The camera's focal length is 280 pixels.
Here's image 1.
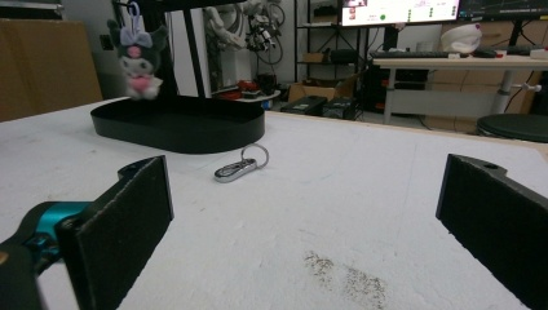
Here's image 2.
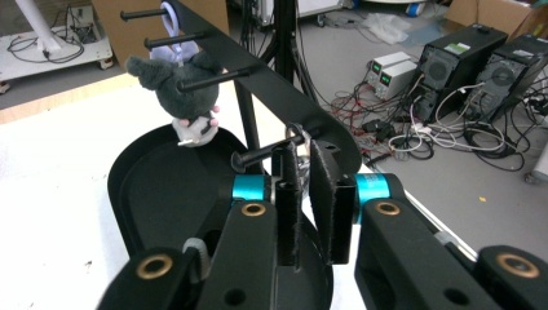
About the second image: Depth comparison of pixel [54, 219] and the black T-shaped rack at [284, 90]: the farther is pixel [54, 219].
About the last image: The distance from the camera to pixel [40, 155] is 377 millimetres.
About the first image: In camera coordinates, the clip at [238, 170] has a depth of 287 millimetres.
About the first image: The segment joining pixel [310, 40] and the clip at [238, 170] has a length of 3262 millimetres.
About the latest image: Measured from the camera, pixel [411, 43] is 1986 millimetres away.
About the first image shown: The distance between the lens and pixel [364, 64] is 2913 millimetres.
